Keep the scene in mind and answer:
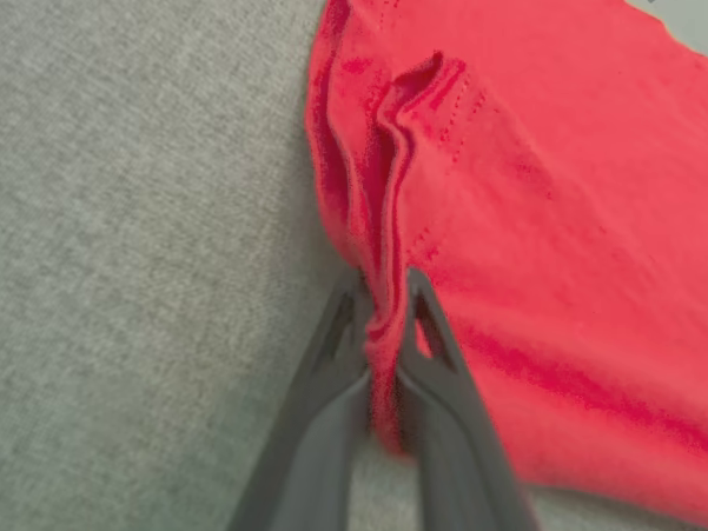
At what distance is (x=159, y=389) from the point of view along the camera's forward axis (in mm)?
96

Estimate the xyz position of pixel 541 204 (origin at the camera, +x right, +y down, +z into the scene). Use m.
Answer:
(0.052, -0.017, 0.161)

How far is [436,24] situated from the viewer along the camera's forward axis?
0.557 feet

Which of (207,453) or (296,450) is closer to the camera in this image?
(296,450)

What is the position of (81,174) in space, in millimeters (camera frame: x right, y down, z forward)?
(-47, -16, 100)

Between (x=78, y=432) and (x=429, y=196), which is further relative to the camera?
(x=429, y=196)

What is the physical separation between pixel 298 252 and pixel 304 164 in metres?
0.022

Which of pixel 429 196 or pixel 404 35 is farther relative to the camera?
pixel 404 35

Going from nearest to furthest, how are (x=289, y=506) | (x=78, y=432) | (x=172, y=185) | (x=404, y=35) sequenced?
(x=289, y=506) → (x=78, y=432) → (x=172, y=185) → (x=404, y=35)

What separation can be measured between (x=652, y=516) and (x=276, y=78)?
0.147 m

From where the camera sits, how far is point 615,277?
0.166m

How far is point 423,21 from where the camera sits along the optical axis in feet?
0.546

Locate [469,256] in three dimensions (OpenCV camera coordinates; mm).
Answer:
(28, -2, 138)

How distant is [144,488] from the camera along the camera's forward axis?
0.090 meters

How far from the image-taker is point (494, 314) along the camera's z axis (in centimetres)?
13.4

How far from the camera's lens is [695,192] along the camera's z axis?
21.7cm

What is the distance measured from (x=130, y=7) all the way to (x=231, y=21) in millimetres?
23

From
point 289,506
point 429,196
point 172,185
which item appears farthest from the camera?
point 429,196

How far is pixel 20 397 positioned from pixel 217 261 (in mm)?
39

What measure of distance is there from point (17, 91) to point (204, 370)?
5.7 cm

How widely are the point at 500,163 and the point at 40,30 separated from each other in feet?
0.368

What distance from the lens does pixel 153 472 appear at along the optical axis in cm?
9.2

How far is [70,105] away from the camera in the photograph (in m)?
0.102
